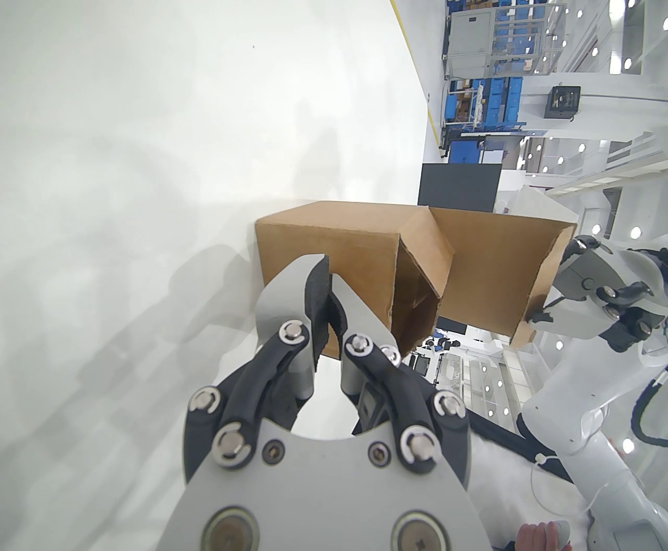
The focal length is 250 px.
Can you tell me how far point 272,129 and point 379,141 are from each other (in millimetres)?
200

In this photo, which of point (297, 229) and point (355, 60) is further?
point (355, 60)

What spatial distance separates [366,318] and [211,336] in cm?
8.4

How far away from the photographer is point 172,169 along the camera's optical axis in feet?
0.322

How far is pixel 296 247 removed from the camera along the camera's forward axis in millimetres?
131

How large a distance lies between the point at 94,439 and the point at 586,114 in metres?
9.053

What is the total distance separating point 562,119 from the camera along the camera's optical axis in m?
5.596

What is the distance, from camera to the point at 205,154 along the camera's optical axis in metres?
0.110

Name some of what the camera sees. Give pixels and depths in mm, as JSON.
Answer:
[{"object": "carton", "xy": [334, 241], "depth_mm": 116}]

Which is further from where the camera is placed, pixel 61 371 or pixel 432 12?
pixel 432 12

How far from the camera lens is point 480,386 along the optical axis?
567.1cm

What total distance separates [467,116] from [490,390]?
21.678ft

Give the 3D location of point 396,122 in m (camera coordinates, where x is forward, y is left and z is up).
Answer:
(0.351, -0.102, 0.225)

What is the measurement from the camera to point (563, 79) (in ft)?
16.656

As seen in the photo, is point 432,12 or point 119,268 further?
point 432,12

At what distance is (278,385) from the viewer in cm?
7.8

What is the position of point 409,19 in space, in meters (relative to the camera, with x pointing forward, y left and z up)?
(2.365, -0.856, 2.663)

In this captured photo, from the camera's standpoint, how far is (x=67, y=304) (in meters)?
0.075
